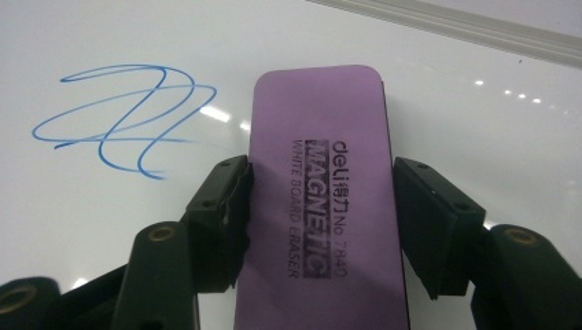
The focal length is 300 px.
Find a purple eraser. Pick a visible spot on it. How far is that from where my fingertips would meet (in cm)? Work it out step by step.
Where the fingertips would meet: pixel (314, 182), depth ≈ 11.2 cm
Purple eraser: pixel (321, 278), depth ≈ 8.0 cm
Forward = object depth - fingertip depth = 8.0 - 11.2 = -3.2 cm
Right of the fingertips ≈ 0.0 cm
Down from the fingertips ≈ 2.4 cm
Straight-line distance = √(forward² + right² + down²) = √((-3.2)² + 0.0² + 2.4²) = 4.0 cm
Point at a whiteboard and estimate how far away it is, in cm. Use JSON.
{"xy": [102, 178], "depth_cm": 14.4}
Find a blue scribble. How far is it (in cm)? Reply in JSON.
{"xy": [103, 138], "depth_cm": 15.2}
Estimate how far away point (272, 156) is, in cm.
9.3
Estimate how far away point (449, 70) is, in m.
0.14
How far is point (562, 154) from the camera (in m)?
0.13
